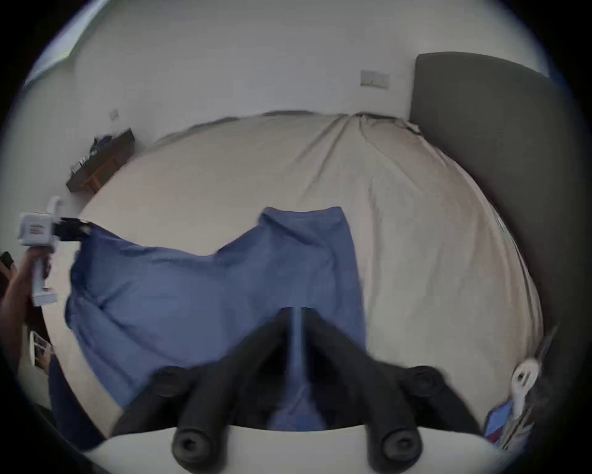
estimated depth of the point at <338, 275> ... 23.2 centimeters.
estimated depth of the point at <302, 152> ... 48.4 centimeters.
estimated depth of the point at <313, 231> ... 28.1 centimeters.
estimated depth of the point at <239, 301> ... 21.3 centimeters.
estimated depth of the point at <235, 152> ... 53.3 centimeters.
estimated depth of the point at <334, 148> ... 49.8 centimeters.
